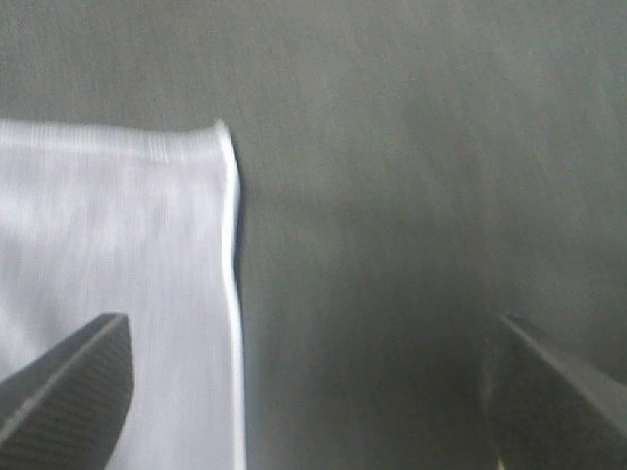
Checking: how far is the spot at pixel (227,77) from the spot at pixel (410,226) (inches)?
around 5.3 inches

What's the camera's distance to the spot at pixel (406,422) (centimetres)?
around 28.8 centimetres

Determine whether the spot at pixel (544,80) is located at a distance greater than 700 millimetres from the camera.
no

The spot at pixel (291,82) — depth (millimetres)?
around 330 millimetres

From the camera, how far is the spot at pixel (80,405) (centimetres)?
around 9.5 centimetres

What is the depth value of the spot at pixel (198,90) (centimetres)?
around 32.2 centimetres

